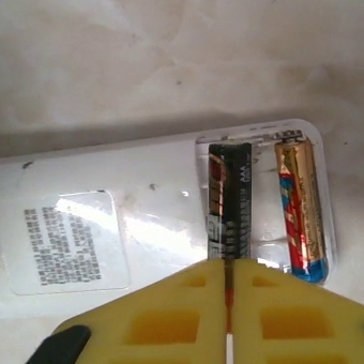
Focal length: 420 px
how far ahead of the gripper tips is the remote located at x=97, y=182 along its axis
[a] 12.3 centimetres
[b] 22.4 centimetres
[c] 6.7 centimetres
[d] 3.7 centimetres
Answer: [d]
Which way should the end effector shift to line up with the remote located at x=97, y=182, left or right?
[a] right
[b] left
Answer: [b]
